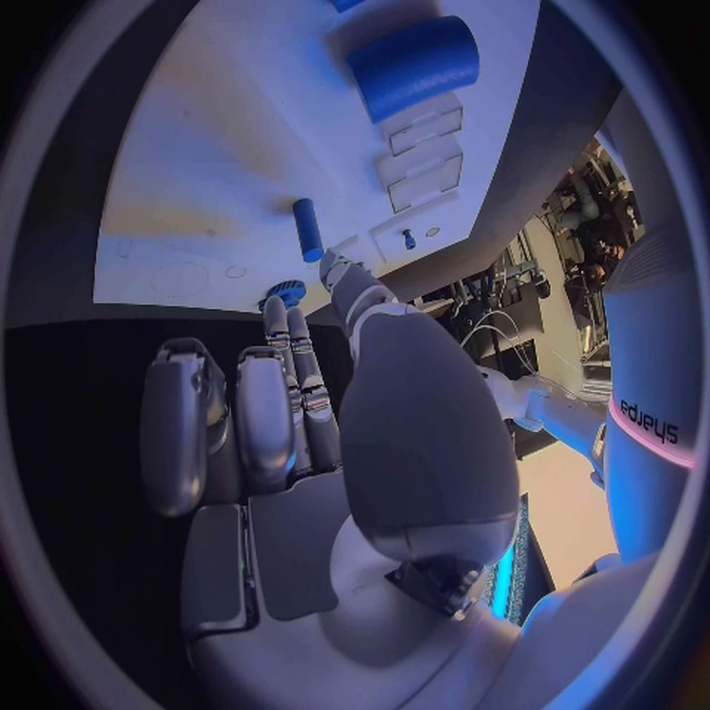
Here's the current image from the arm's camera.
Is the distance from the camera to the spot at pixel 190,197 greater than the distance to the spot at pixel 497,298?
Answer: no
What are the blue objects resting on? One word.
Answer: Table
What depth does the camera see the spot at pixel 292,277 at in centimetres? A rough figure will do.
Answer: 26 cm
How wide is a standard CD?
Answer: About 12 centimetres
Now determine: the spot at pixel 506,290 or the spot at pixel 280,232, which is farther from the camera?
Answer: the spot at pixel 506,290
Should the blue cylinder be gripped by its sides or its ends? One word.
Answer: Sides
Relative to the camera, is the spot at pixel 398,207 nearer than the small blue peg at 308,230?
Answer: no
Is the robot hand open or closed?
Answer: The hand is partly open, with some fingers extended and others bent.
